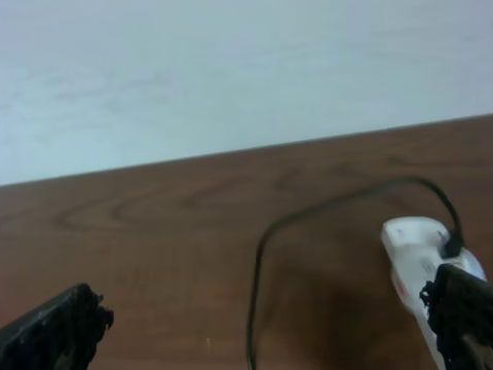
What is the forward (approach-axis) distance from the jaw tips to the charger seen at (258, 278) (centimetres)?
Close to 22.7 cm.
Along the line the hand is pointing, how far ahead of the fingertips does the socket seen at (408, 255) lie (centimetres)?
About 17.8 cm.
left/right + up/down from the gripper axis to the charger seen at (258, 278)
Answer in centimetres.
You'd move 0.5 cm right and 18.3 cm down.
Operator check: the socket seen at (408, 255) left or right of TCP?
Right, that's it.
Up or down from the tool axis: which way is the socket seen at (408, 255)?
The gripper should go down.
